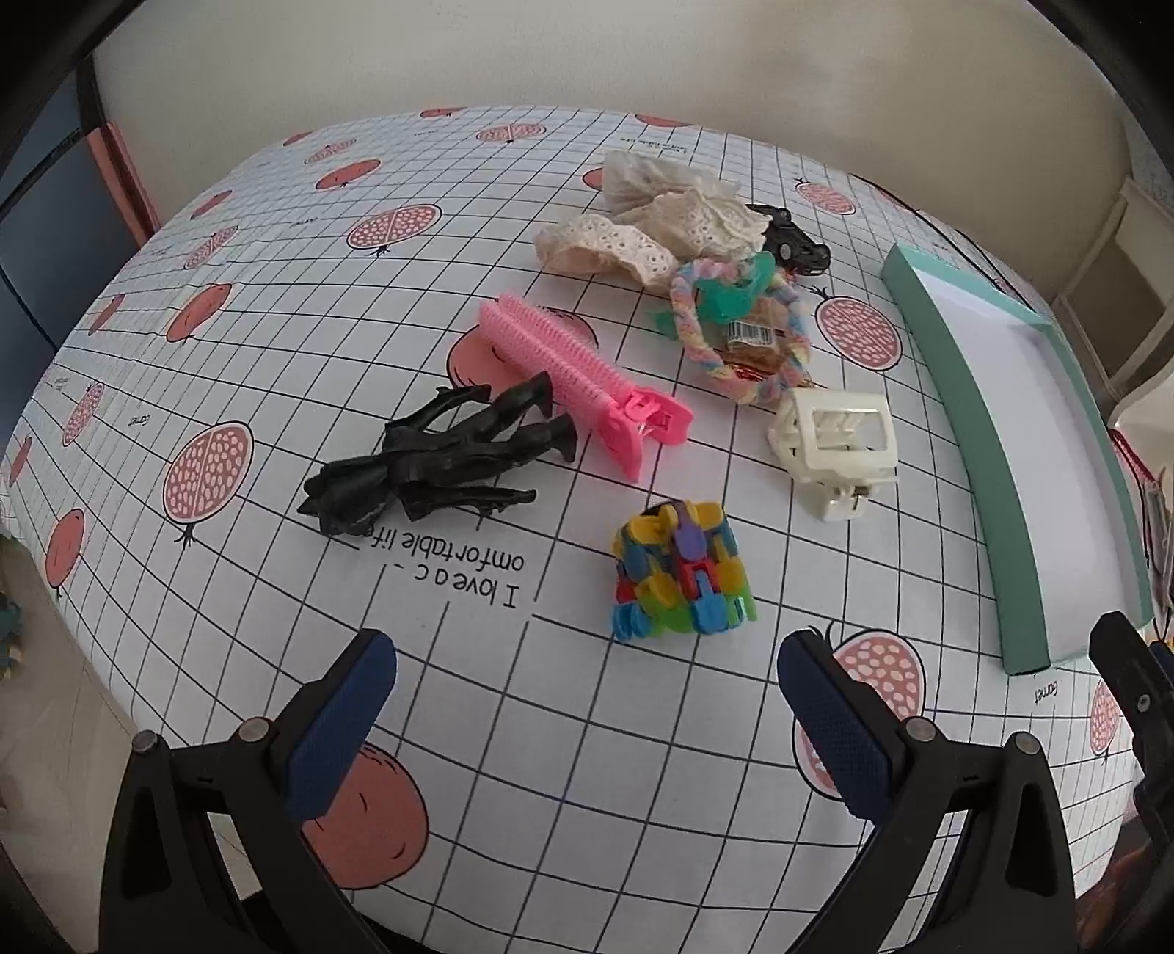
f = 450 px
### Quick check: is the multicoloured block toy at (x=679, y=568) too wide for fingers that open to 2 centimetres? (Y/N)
Y

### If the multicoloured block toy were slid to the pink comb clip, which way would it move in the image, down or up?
up

